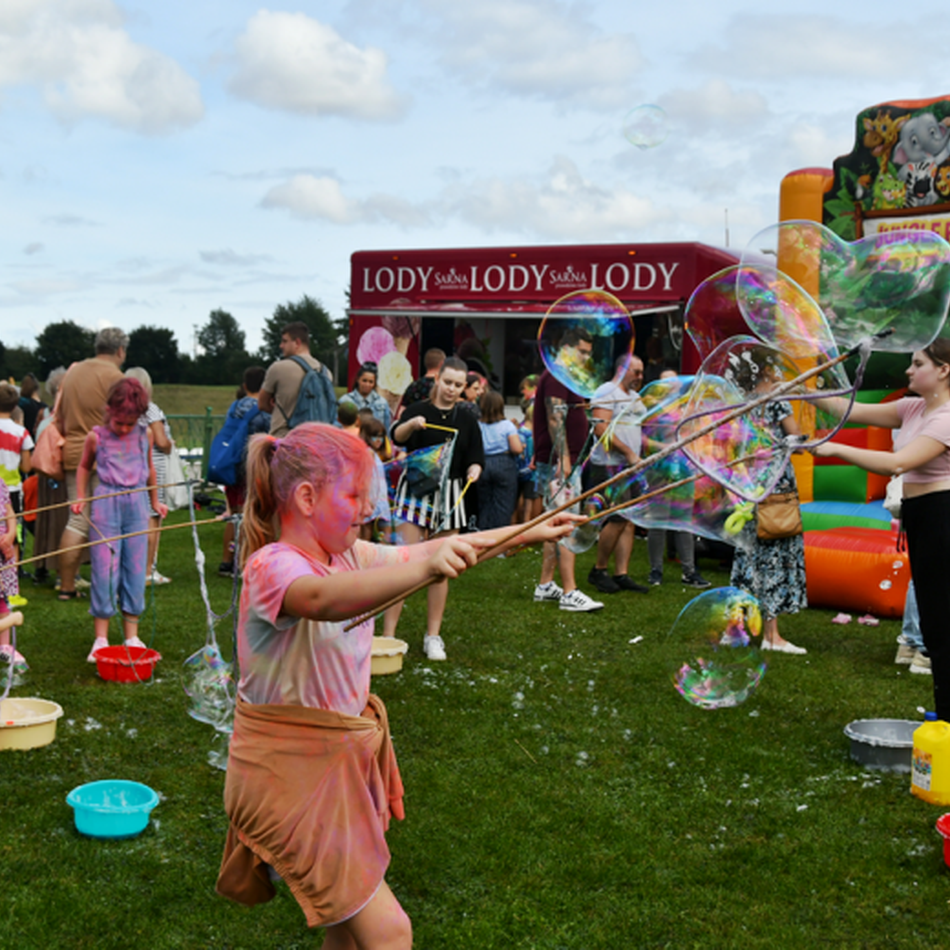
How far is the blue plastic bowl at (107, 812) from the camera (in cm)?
379.7
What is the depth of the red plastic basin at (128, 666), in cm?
574.2
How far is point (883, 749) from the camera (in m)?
4.625
